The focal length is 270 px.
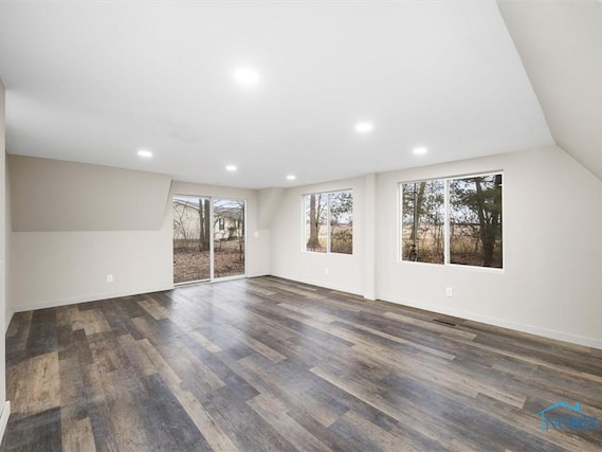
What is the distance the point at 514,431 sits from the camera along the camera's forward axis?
5.63ft

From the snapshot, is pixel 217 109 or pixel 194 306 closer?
pixel 217 109

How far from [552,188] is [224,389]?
410 centimetres

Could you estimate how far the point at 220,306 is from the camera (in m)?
4.59

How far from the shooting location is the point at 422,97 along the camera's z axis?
2004 millimetres

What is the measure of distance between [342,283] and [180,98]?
14.5 feet

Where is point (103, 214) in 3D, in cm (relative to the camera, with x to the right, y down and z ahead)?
(-342, -20, 494)

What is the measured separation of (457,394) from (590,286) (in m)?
2.19

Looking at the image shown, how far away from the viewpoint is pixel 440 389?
2192 millimetres

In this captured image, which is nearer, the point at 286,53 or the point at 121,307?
the point at 286,53

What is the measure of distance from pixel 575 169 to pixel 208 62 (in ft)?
12.7

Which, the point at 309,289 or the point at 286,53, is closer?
the point at 286,53

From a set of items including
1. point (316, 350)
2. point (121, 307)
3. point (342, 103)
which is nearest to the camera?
point (342, 103)

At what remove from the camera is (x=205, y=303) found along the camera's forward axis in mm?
4781

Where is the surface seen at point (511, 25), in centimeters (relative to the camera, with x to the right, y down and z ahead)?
(99, -94, 123)

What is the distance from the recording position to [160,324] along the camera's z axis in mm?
3783

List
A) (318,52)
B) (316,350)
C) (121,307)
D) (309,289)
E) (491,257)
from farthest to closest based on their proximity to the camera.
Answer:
(309,289) > (121,307) > (491,257) > (316,350) > (318,52)

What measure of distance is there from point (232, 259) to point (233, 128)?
4.73 metres

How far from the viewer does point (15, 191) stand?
13.6 ft

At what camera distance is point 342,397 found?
2.12 meters

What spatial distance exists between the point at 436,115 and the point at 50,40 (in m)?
2.63

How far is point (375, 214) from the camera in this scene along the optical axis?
488cm

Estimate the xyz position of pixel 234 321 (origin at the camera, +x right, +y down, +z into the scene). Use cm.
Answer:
(-92, 133, 387)
